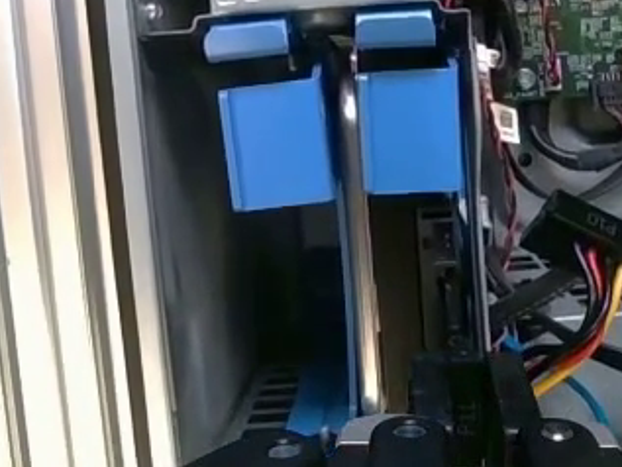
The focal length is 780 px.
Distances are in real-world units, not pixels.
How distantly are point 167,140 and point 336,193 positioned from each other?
0.129 ft

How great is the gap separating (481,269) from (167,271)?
0.072 m

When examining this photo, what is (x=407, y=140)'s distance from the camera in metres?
0.162

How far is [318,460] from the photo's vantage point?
0.110m

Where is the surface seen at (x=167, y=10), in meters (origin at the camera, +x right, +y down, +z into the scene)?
(-0.032, -0.050, 0.173)

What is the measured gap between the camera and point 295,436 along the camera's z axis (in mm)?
116

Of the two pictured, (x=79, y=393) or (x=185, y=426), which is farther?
(x=79, y=393)

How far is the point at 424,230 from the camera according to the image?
6.68 inches

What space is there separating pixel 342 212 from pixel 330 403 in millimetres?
80

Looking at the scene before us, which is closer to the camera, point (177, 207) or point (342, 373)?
point (177, 207)

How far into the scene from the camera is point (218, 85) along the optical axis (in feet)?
0.547

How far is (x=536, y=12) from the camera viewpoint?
28.2 centimetres

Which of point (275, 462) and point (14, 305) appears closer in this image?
point (275, 462)

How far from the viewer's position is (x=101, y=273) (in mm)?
340

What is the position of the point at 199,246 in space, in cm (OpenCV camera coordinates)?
(-2.9, 0.3, 21.0)

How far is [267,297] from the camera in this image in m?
0.296

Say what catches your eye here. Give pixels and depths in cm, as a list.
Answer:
- black connector [585, 232]: 15.6 cm

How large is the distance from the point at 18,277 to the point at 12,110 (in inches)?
2.74
